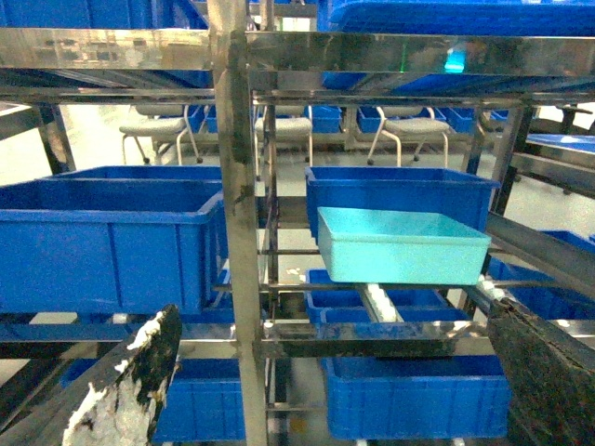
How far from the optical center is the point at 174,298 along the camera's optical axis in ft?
1.942

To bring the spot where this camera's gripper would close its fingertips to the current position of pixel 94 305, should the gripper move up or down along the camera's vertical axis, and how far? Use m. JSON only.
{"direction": "down", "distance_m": 0.095}

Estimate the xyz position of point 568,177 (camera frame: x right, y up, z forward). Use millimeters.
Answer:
(659, 132, 925)

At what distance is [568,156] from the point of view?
979mm

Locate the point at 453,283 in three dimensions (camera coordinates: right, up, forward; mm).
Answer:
(296, -105, 741)

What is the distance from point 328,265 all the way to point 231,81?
0.443 meters

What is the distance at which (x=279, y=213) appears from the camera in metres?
1.268

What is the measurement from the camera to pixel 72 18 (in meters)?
0.619

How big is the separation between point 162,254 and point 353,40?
1.305ft

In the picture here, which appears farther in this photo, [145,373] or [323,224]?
[323,224]

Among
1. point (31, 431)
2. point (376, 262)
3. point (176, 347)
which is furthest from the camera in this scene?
point (376, 262)

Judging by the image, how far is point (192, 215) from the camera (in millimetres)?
546

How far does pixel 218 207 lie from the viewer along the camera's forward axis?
648 mm

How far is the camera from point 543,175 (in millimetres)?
1006

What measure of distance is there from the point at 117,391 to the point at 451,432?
0.970m

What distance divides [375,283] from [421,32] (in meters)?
0.458

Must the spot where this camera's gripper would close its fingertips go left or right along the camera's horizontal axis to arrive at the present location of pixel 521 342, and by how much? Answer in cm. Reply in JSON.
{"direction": "right", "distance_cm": 4.4}

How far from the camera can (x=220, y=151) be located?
16.58 inches

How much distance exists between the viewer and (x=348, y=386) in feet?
2.639

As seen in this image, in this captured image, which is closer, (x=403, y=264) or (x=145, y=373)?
(x=145, y=373)

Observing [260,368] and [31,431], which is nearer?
[31,431]

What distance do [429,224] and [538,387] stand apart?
2.908 ft

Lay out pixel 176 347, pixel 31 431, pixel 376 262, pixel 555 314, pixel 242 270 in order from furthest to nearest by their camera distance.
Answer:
1. pixel 555 314
2. pixel 376 262
3. pixel 242 270
4. pixel 176 347
5. pixel 31 431

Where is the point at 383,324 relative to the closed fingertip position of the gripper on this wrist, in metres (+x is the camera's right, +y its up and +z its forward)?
(0.118, -0.128, 0.499)

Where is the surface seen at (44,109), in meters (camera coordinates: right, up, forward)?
(-0.749, 0.352, 1.078)

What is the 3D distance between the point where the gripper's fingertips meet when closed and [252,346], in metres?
0.490

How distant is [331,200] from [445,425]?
58.5 cm
